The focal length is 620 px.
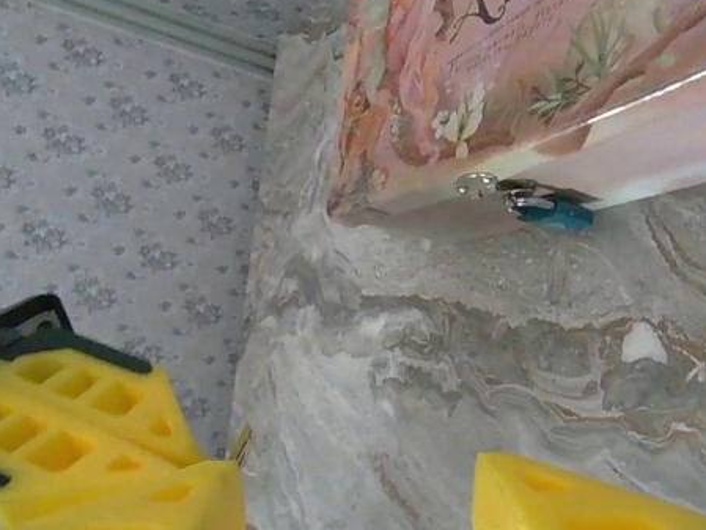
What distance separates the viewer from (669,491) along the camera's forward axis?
0.243 m

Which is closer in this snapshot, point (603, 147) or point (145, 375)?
point (145, 375)

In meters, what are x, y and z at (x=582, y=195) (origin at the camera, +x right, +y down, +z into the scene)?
(0.102, -0.031, 0.271)

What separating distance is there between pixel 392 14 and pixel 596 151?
0.163 meters

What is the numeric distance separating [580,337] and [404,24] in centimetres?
18.3

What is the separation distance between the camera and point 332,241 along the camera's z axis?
549 millimetres

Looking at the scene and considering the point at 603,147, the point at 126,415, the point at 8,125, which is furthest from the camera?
the point at 8,125

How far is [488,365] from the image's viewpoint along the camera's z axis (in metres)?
0.346

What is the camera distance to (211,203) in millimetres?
796

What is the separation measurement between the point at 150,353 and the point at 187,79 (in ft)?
1.174

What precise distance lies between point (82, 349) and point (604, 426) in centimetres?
22.1

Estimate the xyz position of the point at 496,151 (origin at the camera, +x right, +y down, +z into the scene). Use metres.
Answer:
(0.056, -0.044, 0.239)

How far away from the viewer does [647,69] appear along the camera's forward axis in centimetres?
18.4

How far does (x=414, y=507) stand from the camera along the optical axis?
0.382 meters

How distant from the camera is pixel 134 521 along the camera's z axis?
72 millimetres

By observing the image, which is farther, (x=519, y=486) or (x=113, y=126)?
(x=113, y=126)

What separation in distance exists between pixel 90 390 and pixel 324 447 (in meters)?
0.369

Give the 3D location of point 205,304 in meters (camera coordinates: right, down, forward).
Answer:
(-0.186, 0.049, 0.773)

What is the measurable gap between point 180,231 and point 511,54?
601mm

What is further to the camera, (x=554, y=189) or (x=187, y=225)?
(x=187, y=225)

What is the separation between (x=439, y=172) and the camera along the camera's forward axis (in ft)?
0.886

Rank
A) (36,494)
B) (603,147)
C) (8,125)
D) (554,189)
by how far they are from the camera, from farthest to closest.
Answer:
(8,125), (554,189), (603,147), (36,494)

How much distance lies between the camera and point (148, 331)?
736mm
